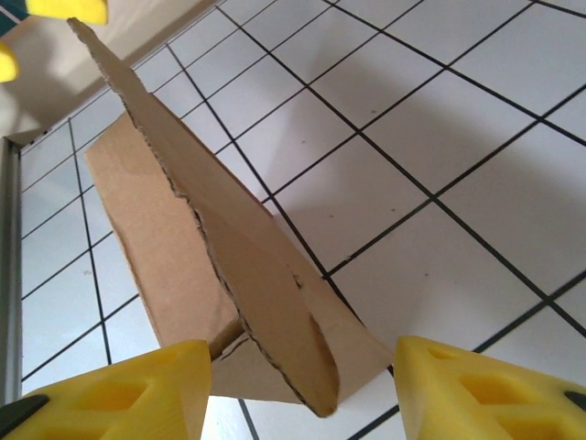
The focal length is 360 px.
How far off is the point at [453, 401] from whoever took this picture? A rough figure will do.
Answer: The depth is 6 cm.
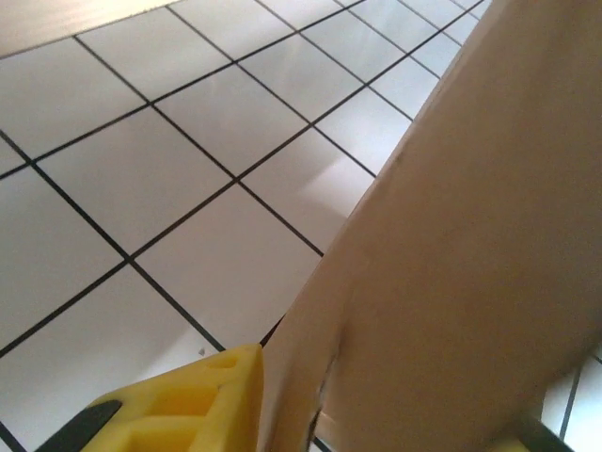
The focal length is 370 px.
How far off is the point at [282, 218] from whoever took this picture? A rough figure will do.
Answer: The depth is 29 cm.
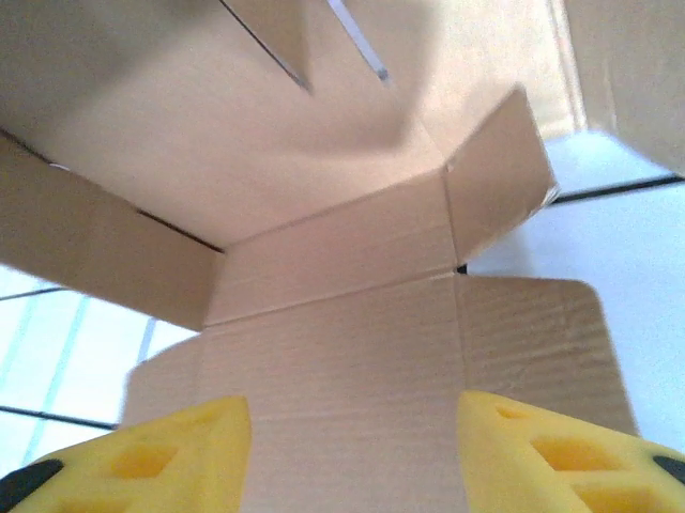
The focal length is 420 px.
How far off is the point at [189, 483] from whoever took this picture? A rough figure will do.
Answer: The depth is 6 cm.
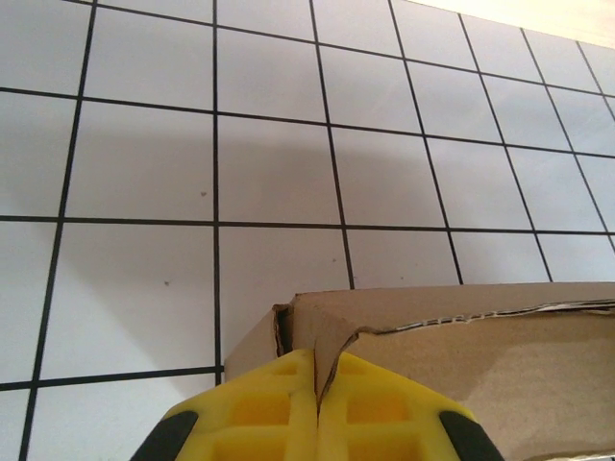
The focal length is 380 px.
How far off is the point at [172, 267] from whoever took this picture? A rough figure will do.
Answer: The depth is 26 cm.
